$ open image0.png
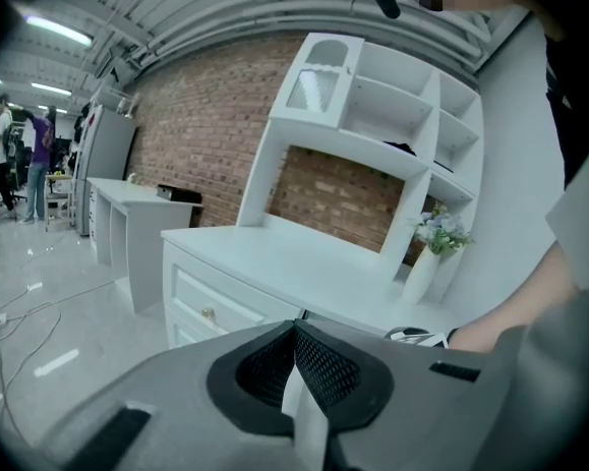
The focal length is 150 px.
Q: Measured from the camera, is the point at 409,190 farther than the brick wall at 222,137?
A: No
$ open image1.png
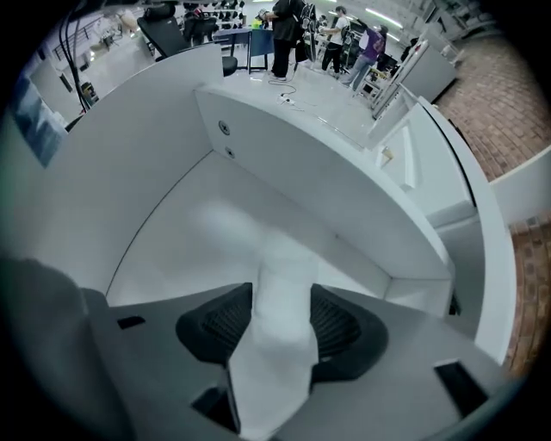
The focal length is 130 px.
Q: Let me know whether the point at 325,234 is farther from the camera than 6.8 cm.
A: Yes
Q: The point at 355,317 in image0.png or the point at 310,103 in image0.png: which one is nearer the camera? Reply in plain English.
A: The point at 355,317 in image0.png, by the look of it.
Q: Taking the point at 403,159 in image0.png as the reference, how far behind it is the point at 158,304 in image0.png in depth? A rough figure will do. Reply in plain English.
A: About 29 cm.
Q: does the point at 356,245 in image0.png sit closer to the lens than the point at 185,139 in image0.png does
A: Yes
